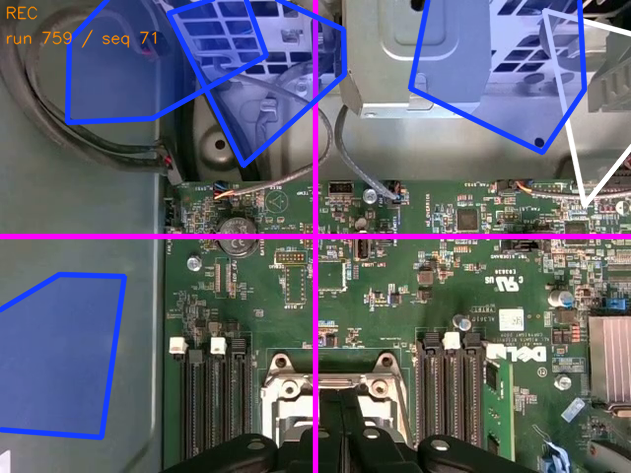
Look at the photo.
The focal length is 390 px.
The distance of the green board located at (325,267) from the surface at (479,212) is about 8.7 centimeters.
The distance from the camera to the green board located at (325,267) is 20.8 centimeters.
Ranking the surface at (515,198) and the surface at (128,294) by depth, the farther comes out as the surface at (515,198).
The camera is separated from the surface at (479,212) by 20.8 centimeters.
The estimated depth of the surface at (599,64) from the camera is 18.1 centimeters.
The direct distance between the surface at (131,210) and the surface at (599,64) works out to 22.8 centimeters.
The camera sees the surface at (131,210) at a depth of 18.0 centimeters.
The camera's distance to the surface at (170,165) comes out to 19.5 centimeters.
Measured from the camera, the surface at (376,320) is 20.6 centimeters away.
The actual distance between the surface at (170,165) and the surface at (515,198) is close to 18.1 centimeters.
